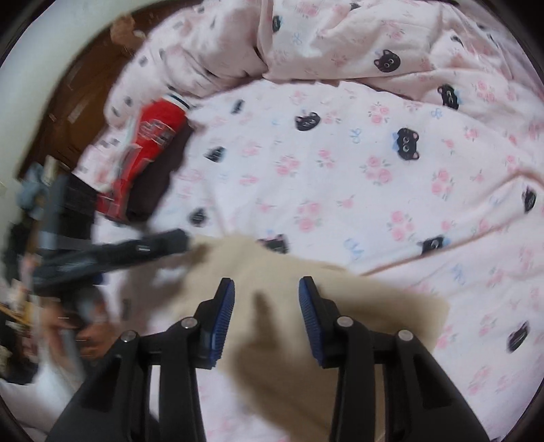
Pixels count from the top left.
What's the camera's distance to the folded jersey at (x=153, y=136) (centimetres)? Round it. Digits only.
27
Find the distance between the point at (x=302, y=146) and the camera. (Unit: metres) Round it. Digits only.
0.22
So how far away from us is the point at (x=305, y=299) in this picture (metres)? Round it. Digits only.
0.11
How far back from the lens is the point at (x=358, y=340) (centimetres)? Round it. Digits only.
6
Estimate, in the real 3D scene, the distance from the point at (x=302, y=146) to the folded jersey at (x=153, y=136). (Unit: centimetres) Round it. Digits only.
22
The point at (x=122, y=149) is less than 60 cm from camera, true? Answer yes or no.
yes
